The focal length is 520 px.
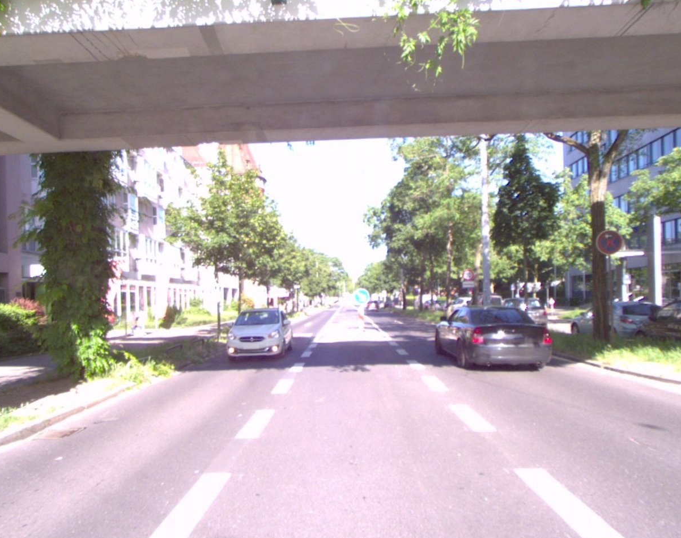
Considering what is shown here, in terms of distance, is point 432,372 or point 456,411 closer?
point 456,411

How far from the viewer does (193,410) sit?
27.8ft

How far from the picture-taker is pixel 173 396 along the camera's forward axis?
32.4ft

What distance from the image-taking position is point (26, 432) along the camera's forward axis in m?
6.93

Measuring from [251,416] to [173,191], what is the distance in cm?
3902

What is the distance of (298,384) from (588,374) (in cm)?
647

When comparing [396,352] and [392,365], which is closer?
[392,365]

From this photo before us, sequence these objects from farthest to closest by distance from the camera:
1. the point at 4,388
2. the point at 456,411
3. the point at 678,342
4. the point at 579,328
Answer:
the point at 579,328
the point at 678,342
the point at 4,388
the point at 456,411

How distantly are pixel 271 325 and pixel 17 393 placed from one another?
7.73 metres

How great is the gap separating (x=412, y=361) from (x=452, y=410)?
5.74 metres

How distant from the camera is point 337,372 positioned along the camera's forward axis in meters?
12.1

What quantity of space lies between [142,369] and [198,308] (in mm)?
26444

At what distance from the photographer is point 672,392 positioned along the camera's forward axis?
9.46m

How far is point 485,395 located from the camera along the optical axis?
9.19 meters

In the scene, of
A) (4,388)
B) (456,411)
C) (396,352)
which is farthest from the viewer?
(396,352)

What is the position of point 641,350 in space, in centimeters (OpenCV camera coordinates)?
(685, 188, 1195)

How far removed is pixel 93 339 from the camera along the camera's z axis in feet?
33.2

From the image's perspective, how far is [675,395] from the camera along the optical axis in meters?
9.03

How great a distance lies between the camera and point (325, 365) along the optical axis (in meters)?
13.4

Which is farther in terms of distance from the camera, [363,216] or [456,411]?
[363,216]

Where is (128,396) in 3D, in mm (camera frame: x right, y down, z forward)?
(-4197, 2523, 9876)

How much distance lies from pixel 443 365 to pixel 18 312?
15.8 meters

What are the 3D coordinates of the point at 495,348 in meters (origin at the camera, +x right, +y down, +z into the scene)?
(3.03, 1.59, 10.17)
